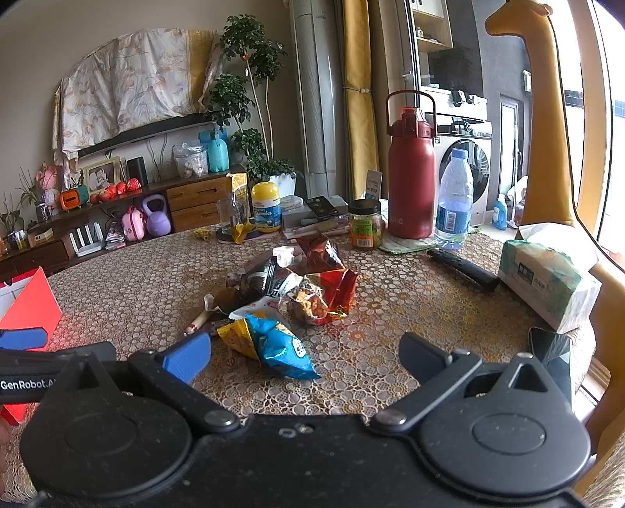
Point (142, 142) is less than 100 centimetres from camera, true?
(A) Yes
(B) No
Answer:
(B) No
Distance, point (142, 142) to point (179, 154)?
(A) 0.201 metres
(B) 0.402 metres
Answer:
(B) 0.402 metres
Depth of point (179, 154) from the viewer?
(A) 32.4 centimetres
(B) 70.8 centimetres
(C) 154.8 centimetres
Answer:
(C) 154.8 centimetres
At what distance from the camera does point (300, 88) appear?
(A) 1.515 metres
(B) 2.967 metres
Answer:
(A) 1.515 metres
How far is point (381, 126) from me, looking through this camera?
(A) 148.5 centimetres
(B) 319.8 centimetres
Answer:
(A) 148.5 centimetres
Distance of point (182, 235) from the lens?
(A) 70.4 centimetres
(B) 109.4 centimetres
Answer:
(A) 70.4 centimetres
